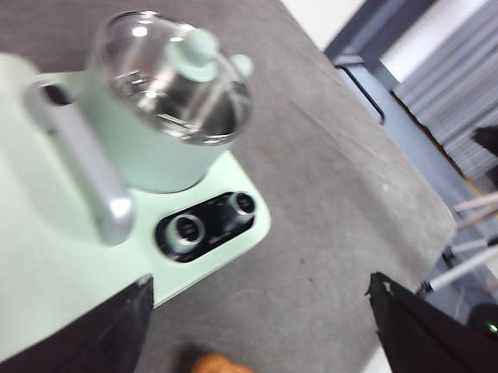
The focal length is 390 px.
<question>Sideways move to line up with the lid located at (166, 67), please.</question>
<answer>It's 8.8 centimeters to the left.</answer>
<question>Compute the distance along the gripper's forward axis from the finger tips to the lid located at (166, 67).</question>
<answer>That'd be 26.8 centimeters.</answer>
